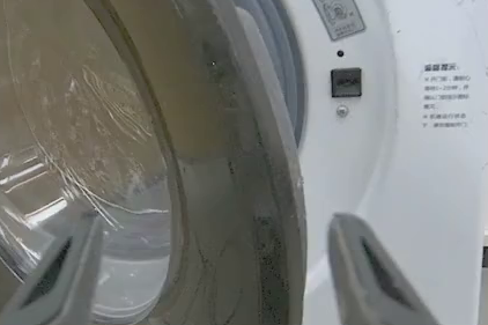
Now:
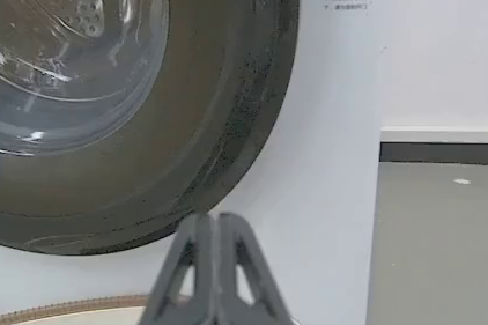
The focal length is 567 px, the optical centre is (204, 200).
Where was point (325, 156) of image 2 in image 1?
[423, 271]
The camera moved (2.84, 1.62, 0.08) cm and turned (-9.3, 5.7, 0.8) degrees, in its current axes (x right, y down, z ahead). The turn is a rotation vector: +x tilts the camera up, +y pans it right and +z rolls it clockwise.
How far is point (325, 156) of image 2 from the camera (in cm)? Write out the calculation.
Match in image 1: (423, 271)
Lens distortion: small
With the camera's turn undone = (423, 271) rotated by (9.3, -5.7, -0.8) degrees = (359, 175)
Parallax in x = 359 − 325 = 34 px
Pixels from centre = 359 − 204 = 155 px
Depth = (focal length × move right − pixels from centre × move ahead) ÷ parallax = (567 × 2.84 − 155 × 0.08) ÷ 34 = (1610.28 − 12.4) ÷ 34 = 1597.88 ÷ 34 = 47.0 cm
